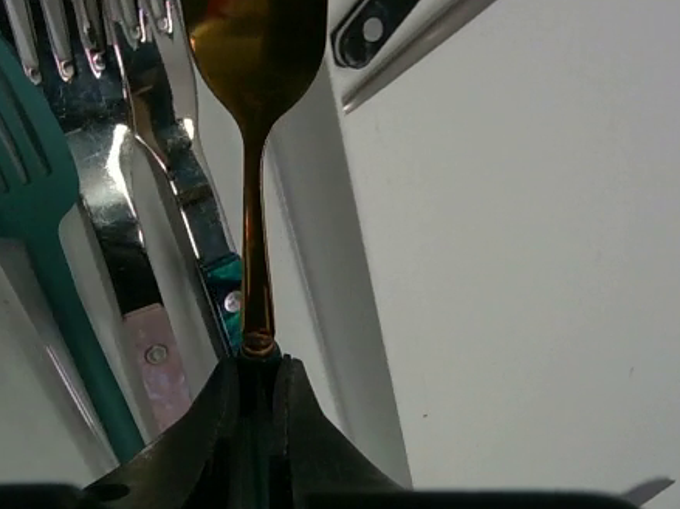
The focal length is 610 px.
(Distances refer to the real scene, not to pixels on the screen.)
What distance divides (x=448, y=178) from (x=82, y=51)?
12.9 cm

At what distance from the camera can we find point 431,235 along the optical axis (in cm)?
22.4

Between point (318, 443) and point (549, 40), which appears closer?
point (318, 443)

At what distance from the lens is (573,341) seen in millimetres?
305

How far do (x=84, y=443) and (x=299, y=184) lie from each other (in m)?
0.095

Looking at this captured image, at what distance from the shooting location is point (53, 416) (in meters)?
0.156

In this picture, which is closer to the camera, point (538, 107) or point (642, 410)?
point (538, 107)

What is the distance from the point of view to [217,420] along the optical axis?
98 mm

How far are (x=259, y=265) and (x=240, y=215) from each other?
0.046m

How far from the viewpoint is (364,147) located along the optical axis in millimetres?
194

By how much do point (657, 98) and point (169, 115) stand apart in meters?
0.225

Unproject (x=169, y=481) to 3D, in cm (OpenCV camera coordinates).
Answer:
(-2.1, 2.8, 7.3)

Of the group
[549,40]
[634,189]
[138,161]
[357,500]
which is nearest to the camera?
[357,500]

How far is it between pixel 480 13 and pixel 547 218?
93 mm

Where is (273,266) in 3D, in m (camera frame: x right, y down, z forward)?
(-0.020, 0.004, 0.183)

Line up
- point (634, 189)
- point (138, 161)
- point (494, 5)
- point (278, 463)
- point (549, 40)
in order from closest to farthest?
point (278, 463) < point (138, 161) < point (494, 5) < point (549, 40) < point (634, 189)

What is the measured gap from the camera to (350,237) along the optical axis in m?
0.162

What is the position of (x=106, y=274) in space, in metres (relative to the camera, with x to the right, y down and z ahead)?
(-0.058, 0.005, 0.148)

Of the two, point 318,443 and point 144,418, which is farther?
point 144,418

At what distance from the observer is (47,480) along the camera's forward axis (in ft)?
0.540

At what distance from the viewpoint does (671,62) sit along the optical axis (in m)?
0.279

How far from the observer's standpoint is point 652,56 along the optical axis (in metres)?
0.269

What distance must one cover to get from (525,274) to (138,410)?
0.170 m
